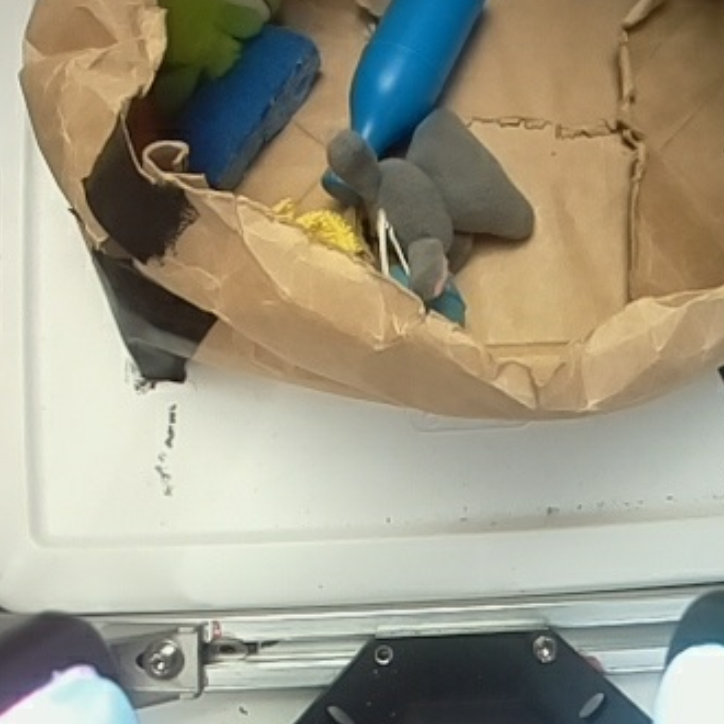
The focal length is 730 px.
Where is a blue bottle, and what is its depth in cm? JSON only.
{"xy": [428, 20], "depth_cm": 26.8}
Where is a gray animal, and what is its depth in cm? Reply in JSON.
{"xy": [448, 194], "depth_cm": 25.6}
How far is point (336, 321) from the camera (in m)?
0.167
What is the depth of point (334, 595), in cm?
28.1
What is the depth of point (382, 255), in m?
0.254
